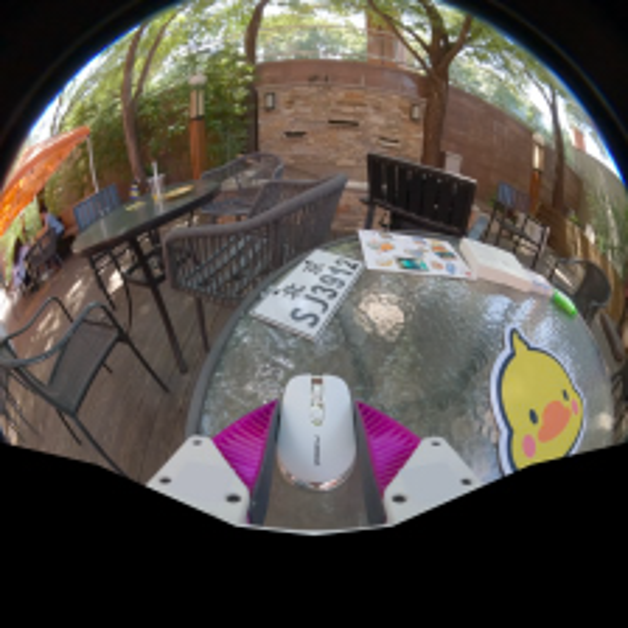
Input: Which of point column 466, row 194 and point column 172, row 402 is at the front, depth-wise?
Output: Point column 466, row 194, by the look of it.
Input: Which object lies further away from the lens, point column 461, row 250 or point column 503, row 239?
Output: I'd go with point column 503, row 239.
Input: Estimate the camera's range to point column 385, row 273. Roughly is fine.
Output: Maybe 361 millimeters.
